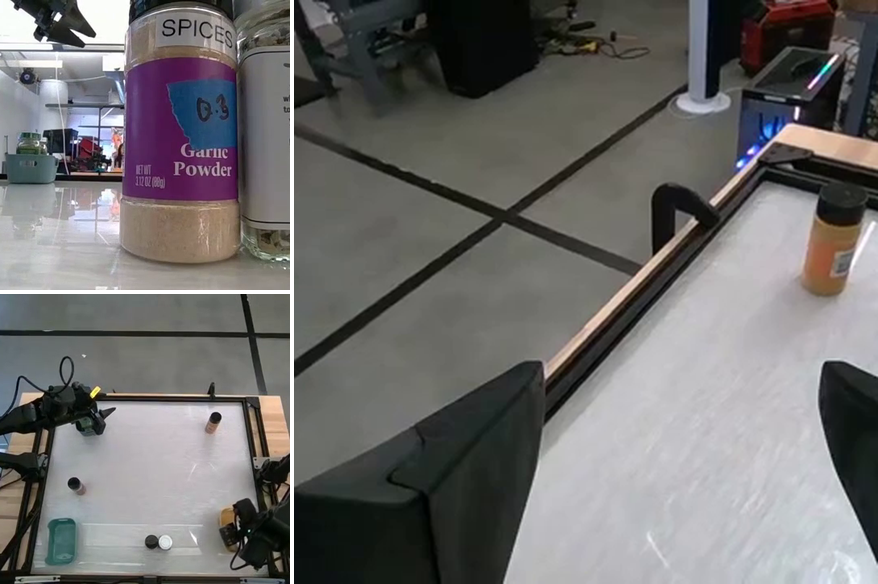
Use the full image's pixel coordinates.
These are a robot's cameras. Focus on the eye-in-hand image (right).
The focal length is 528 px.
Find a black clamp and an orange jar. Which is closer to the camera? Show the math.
Black clamp: at (671, 206), depth: about 66.8 cm
Orange jar: at (830, 241), depth: about 51.4 cm
Compare the depths: 51.4 < 66.8
Closer: orange jar
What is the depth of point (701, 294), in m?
0.571
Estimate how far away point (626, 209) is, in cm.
227.5
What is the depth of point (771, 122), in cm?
177.2
